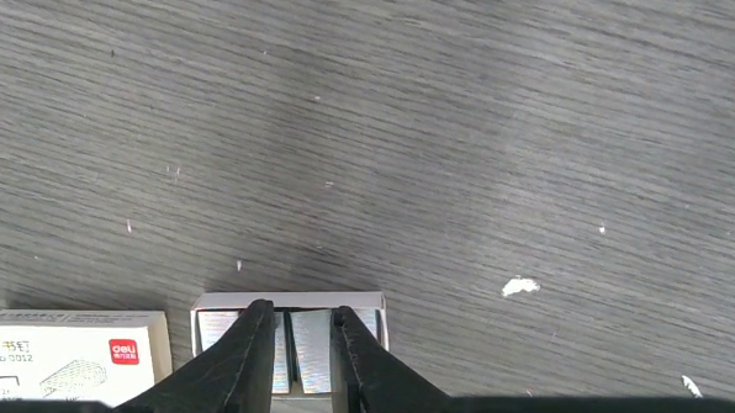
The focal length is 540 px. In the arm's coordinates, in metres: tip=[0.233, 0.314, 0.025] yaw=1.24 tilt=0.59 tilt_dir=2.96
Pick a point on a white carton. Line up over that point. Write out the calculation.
White carton: pixel (56, 354)
Going straight down, the gripper lands at: (301, 312)
Gap right in the picture ≈ -0.072 m
Gap up in the picture ≈ -0.014 m
Picture right, in the arm's axes = (cos(yaw), sin(yaw)) = (cos(1.24), sin(1.24)) = (0.325, 0.946)
Picture up, in the arm's axes = (-sin(yaw), cos(yaw)) = (-0.946, 0.325)
Move = gap right × picture right + gap up × picture up = -0.072 × (0.325, 0.946) + (-0.014) × (-0.946, 0.325) = (-0.010, -0.073) m
Goal = tip + move = (0.233, 0.314) + (-0.010, -0.073) = (0.223, 0.241) m
Length of the move = √((-0.010)² + (-0.073)²) = 0.074 m
Lined up before moving (within 0.02 m)? 0.074 ≥ 0.02, so no
